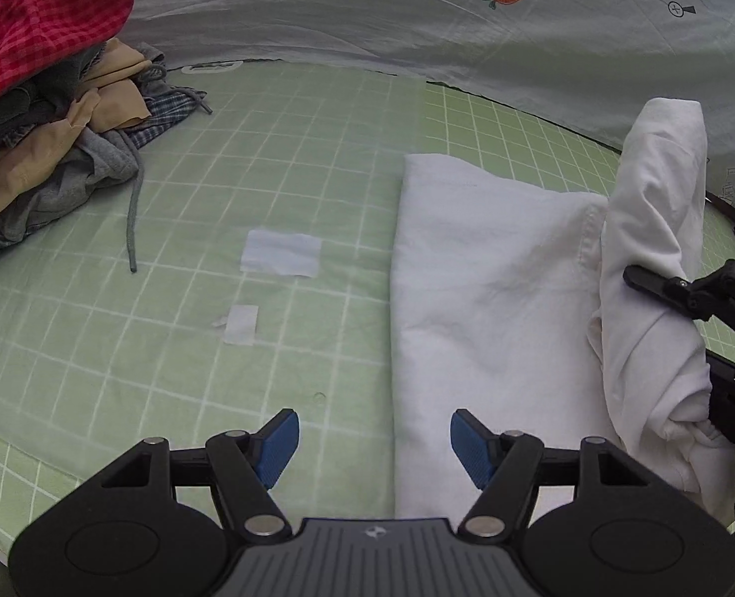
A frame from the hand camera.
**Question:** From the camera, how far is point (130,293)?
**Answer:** Roughly 9.5 inches from the viewpoint.

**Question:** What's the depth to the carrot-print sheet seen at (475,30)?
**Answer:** 16.9 inches from the camera.

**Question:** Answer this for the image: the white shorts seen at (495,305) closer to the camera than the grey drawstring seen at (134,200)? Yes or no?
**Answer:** Yes

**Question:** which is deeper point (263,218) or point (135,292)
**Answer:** Point (263,218), I'd say.

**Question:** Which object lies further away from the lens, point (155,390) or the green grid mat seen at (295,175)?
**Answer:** The more distant is the green grid mat seen at (295,175).

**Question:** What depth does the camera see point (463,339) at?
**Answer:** Somewhere near 8.8 inches.

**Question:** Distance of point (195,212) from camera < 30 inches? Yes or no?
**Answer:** Yes

